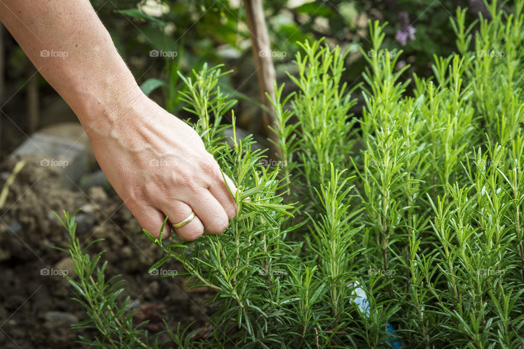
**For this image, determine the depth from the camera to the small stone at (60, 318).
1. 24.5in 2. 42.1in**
1

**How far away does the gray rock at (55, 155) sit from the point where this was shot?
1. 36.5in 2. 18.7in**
1

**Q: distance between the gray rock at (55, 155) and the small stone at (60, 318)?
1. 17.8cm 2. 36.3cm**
2

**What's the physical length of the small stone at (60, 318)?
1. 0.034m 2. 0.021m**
1

